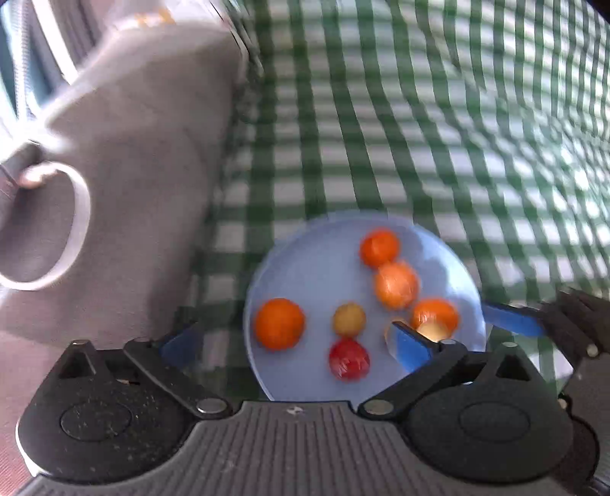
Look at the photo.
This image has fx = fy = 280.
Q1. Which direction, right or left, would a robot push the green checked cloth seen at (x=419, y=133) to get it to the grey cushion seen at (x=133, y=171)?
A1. left

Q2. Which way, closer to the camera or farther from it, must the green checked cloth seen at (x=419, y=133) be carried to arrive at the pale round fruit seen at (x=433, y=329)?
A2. closer

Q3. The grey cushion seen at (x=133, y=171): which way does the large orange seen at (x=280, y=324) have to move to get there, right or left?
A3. left

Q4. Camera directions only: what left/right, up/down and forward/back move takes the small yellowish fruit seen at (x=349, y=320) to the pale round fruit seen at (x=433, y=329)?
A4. 64 mm to the right; 8 mm down; 13 mm back

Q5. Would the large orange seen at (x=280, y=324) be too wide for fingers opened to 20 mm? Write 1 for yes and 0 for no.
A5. 1

